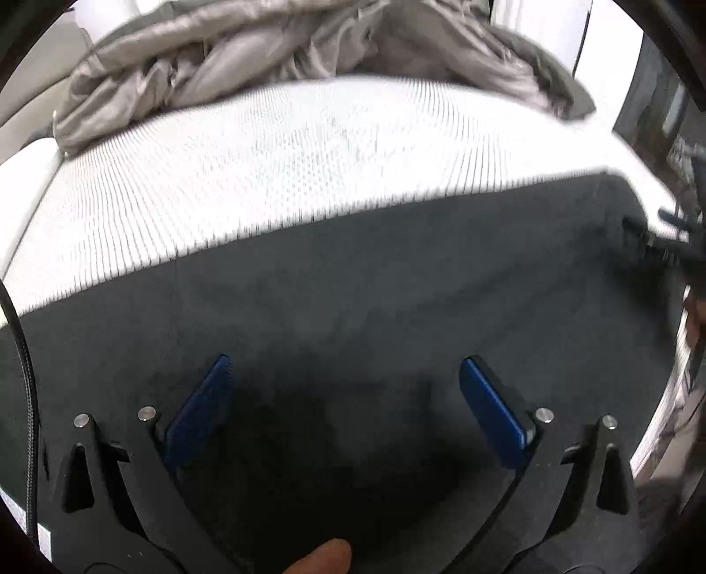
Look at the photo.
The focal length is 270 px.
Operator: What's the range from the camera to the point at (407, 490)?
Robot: About 112 millimeters
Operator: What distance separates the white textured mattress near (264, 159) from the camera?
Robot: About 305 millimeters
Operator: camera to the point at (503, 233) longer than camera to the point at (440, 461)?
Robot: Yes
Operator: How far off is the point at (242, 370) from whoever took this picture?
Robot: About 152 millimeters
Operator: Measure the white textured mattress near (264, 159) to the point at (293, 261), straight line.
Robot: About 178 millimeters
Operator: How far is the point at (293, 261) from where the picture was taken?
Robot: About 209 millimeters
